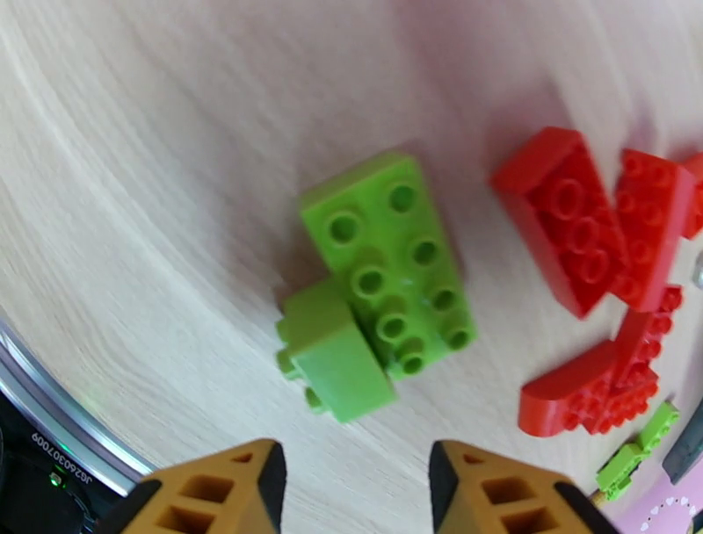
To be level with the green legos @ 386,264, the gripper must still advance 1.1 inches.
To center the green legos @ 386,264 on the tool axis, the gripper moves 0.2 inches right and 1.7 inches up.
